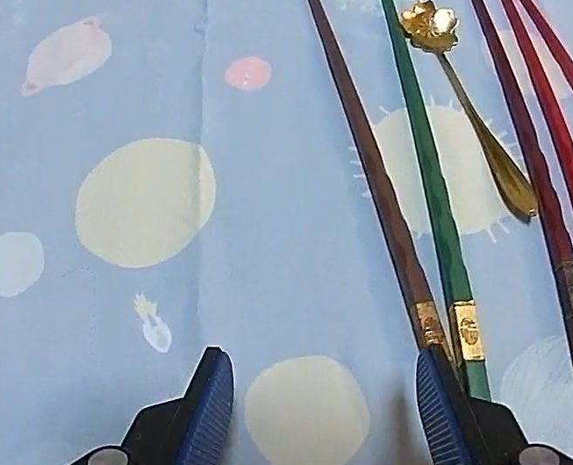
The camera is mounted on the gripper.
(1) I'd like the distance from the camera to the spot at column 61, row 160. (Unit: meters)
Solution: 0.194
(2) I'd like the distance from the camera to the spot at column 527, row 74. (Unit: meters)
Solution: 0.223
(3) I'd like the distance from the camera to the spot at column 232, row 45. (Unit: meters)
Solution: 0.229
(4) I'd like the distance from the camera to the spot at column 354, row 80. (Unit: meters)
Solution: 0.218
